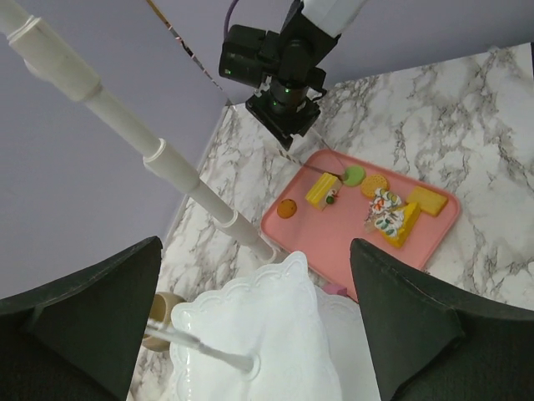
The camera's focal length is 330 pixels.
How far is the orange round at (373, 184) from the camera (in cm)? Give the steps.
Real size ~ 4.7 cm
Edges: (361, 191), (385, 178)
Apparent size = sqrt((385 - 361)**2 + (191 - 178)**2) = 27 px
Distance = focal length * real size / apparent size = 330 * 4.7 / 27 = 57.4 cm
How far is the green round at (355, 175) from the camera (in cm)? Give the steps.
Real size ~ 3.9 cm
Edges: (344, 174), (365, 177)
Apparent size = sqrt((365 - 344)**2 + (177 - 174)**2) = 21 px
Distance = focal length * real size / apparent size = 330 * 3.9 / 21 = 61.3 cm
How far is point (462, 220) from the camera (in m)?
0.484
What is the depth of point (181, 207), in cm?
83.3
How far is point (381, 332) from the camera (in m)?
0.109
